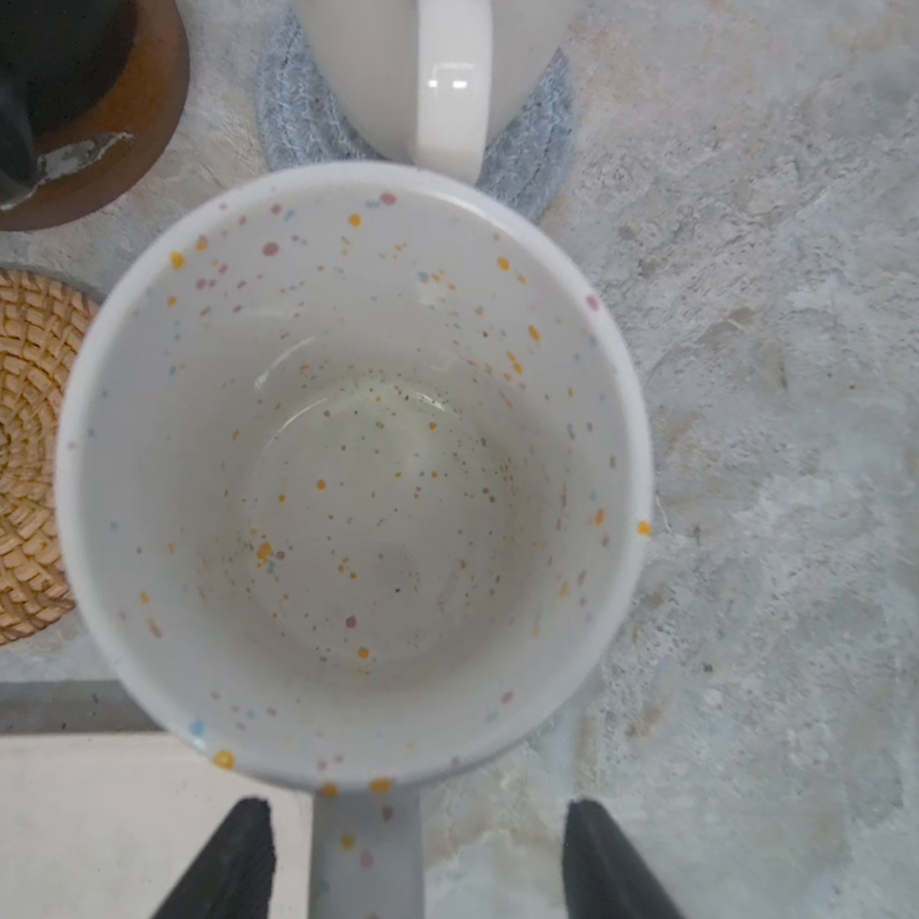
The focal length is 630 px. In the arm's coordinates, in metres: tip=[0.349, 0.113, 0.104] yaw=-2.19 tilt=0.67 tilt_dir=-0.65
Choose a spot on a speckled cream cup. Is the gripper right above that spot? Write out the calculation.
Speckled cream cup: at (353, 476)
Spot straight below the gripper: (408, 828)
Gap right in the image ≈ -0.014 m
Gap up in the image ≈ 0.066 m
Image right, in the arm's axes = (cos(yaw), sin(yaw)) = (cos(-2.19), sin(-2.19)) = (-0.580, -0.814)
Image up, in the arm's axes = (-sin(yaw), cos(yaw)) = (0.814, -0.580)
Move = gap right × image right + gap up × image up = -0.014 × (-0.580, -0.814) + 0.066 × (0.814, -0.580) = (0.062, -0.027) m
Target = tip + move = (0.349, 0.113) + (0.062, -0.027) = (0.411, 0.086) m
Distance to move = √(0.062² + (-0.027)²) = 0.068 m
Lined up (within 0.02 m)? 0.068 ≥ 0.02, so no
